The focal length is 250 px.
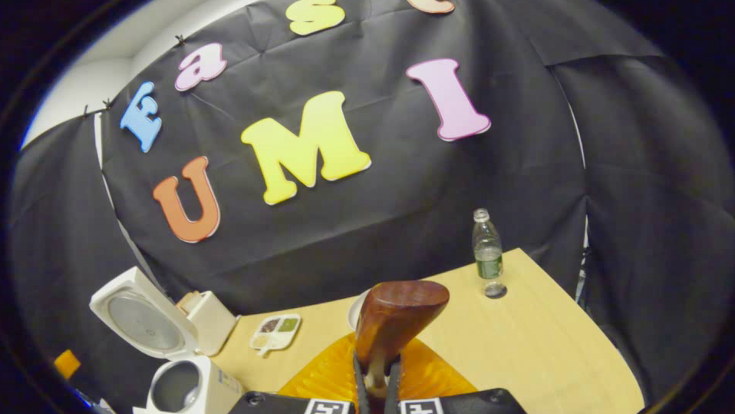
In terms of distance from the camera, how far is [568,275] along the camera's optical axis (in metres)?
0.708

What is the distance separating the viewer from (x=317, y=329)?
576mm

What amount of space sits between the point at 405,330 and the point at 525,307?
18.57 inches

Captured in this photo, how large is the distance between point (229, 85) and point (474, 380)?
3.709 ft

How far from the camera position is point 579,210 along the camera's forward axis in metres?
0.657

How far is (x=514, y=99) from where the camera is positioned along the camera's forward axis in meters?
0.636

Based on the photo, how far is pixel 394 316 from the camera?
0.252 feet

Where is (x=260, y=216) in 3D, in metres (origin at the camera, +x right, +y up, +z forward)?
(-0.353, -0.030, 0.763)

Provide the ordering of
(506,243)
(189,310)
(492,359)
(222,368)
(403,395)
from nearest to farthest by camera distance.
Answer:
(403,395)
(492,359)
(222,368)
(189,310)
(506,243)

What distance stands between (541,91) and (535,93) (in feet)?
0.111

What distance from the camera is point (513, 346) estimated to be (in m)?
0.315

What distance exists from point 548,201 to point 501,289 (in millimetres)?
447

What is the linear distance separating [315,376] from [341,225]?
2.193 ft

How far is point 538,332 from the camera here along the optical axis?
0.316 meters

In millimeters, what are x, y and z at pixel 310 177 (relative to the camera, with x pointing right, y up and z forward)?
(-174, 106, 739)

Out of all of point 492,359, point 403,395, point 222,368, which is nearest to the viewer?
point 403,395

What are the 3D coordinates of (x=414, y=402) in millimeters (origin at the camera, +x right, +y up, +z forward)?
(15, -70, 54)

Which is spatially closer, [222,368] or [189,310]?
[222,368]

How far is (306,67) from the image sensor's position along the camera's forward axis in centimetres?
67.6

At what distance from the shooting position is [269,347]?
20.78 inches

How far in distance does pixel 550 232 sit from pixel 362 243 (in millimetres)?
664

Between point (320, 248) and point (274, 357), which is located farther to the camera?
point (320, 248)

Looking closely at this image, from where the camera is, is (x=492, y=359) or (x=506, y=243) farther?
(x=506, y=243)
